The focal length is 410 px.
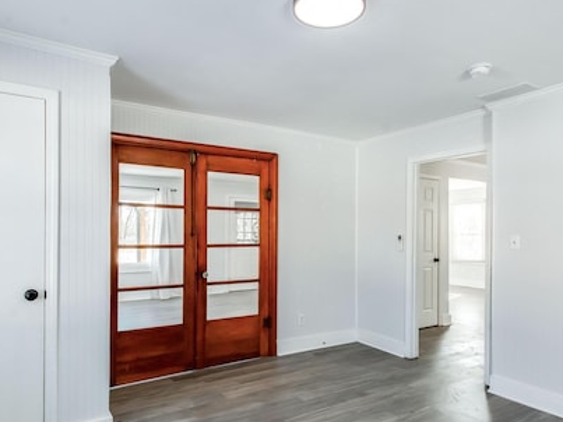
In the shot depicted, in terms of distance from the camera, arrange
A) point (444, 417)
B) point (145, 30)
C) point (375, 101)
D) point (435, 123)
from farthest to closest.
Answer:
point (435, 123)
point (375, 101)
point (444, 417)
point (145, 30)

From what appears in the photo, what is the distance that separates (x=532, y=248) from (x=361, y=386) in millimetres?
1921

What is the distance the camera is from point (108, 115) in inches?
112

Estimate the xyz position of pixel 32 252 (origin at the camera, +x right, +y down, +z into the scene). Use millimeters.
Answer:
(-1536, 258, 2555)

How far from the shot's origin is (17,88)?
8.38 ft

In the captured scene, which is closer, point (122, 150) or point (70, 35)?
point (70, 35)

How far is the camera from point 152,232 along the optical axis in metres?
3.88

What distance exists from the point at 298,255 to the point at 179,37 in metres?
2.87

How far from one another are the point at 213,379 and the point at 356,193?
2865 mm

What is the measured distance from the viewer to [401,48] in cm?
255

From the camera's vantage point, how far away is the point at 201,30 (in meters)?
2.40

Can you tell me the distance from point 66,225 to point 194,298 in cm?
172

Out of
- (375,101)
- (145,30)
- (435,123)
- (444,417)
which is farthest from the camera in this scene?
(435,123)

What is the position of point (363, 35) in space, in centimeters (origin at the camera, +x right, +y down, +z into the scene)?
(48, -102, 238)

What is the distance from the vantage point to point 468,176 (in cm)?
680

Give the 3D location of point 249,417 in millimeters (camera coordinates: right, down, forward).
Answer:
(-241, 1576, 3055)

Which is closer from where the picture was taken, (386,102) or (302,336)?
(386,102)

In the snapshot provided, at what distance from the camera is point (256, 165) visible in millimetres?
4550

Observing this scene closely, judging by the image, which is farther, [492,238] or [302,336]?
[302,336]

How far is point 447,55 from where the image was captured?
2652 mm

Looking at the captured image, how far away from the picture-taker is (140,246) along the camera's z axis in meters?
3.81

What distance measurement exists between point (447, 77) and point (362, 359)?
3009 millimetres

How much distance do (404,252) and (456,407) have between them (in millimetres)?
1771
